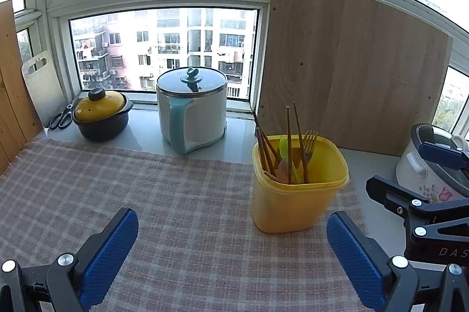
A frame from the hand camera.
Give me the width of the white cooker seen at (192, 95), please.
Approximately 6.2 inches.
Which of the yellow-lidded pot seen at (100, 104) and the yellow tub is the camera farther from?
The yellow-lidded pot.
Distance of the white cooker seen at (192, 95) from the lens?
Approximately 18.4 inches.
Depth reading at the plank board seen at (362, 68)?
Approximately 19.2 inches.
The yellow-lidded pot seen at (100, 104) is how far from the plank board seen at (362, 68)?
Approximately 26.3 inches.
